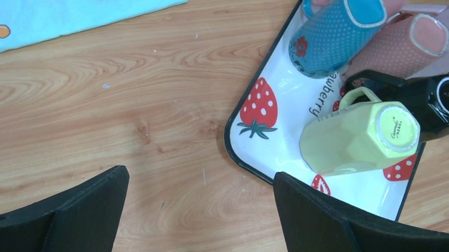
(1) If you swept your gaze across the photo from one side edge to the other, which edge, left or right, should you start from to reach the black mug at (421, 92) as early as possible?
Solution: Right.
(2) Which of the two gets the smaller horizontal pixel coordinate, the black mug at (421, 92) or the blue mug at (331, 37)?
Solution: The blue mug.
